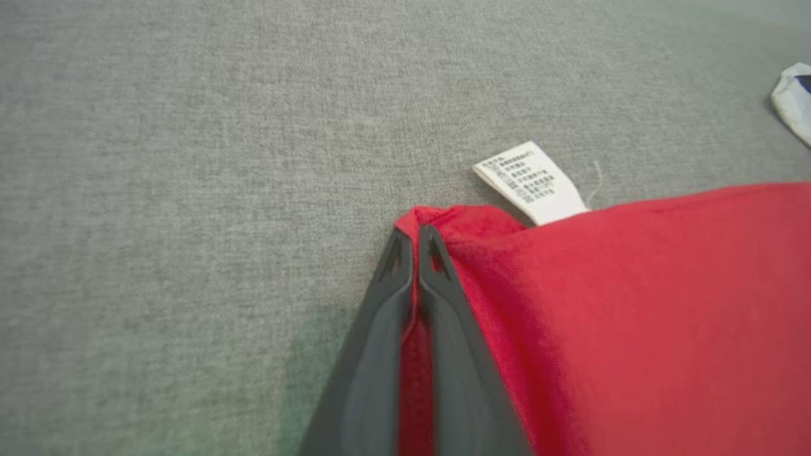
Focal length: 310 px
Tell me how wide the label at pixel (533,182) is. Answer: 30 mm
